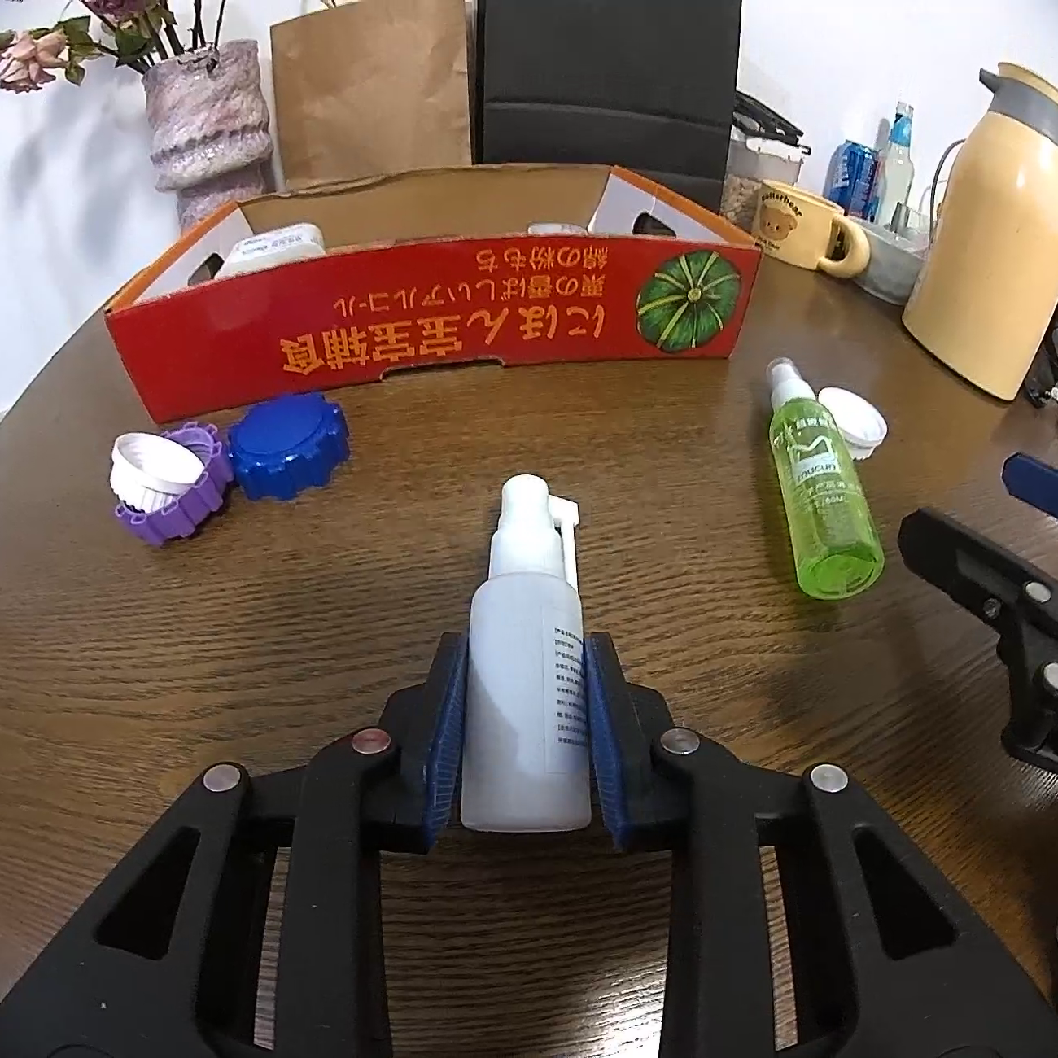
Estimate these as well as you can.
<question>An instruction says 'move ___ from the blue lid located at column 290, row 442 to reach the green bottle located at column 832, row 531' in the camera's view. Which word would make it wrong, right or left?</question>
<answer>left</answer>
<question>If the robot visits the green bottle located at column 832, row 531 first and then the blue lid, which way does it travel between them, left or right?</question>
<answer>left</answer>
